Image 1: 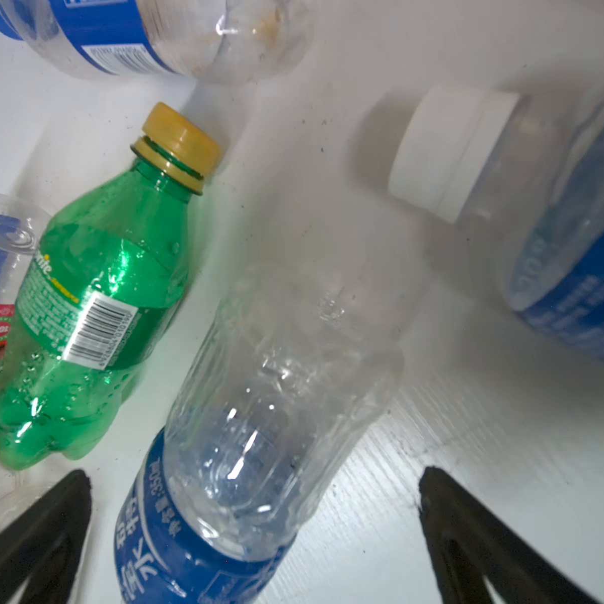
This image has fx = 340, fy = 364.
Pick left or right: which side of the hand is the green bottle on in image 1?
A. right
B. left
B. left
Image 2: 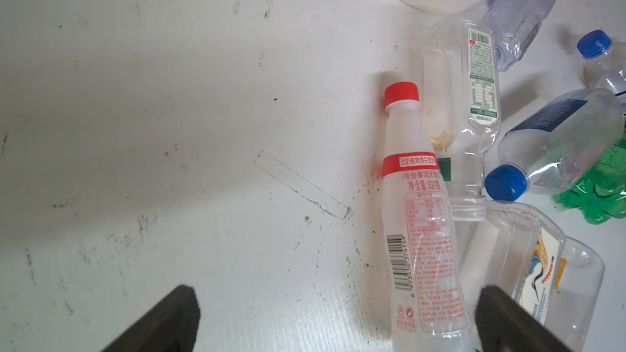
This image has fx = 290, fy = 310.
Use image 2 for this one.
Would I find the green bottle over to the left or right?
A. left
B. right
B. right
